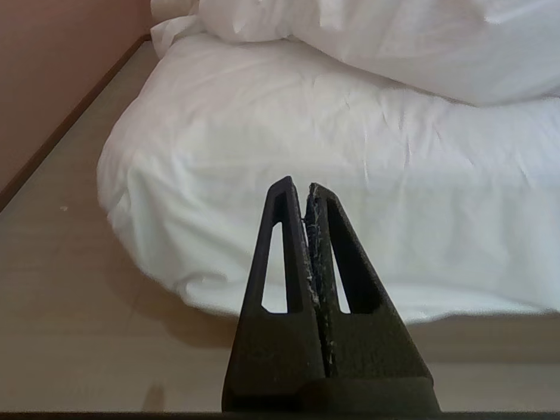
Operator: I want to know how far the point at [136, 228] is from the camera. Answer in cm. Format: JSON
Robot: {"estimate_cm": 54.3}
Operator: From this vantage point, how far off is the point at [116, 306], in cm? Format: JSON
Robot: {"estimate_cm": 95.5}
Operator: The point at [482, 404] is it farther from camera than the point at [407, 235]? Format: JSON
Robot: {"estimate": true}
